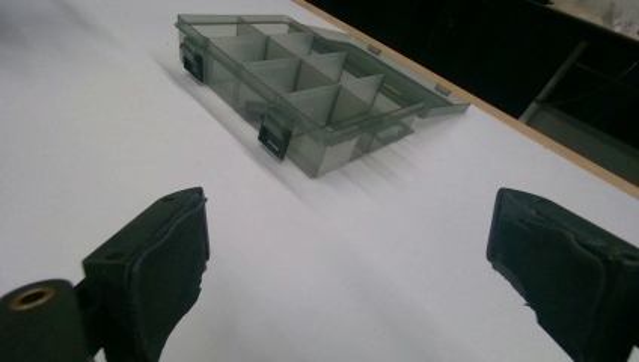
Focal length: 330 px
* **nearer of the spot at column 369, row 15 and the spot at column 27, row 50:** The spot at column 27, row 50
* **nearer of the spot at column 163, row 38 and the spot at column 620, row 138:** The spot at column 163, row 38
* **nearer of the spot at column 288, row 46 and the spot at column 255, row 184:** The spot at column 255, row 184
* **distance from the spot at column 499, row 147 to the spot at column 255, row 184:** 28 cm
